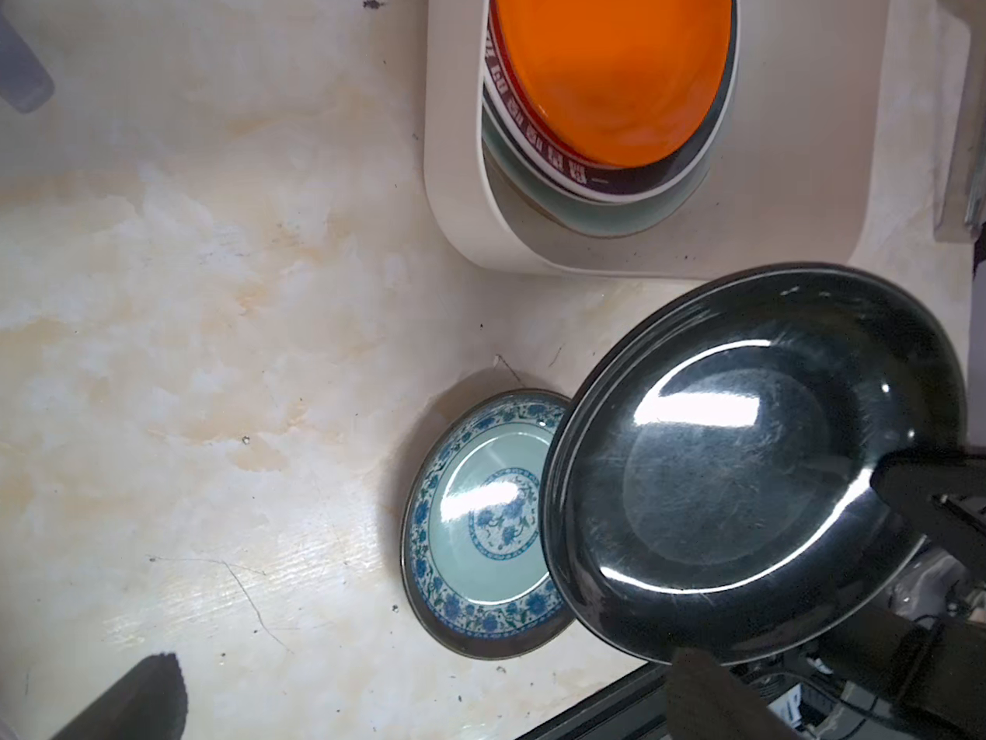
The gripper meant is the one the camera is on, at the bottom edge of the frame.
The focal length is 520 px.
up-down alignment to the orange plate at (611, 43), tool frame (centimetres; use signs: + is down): -11.8
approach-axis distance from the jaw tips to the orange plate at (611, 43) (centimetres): 25.2
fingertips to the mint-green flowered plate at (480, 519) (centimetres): 22.0
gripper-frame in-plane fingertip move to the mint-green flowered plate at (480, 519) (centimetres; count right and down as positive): 4.1, 11.3
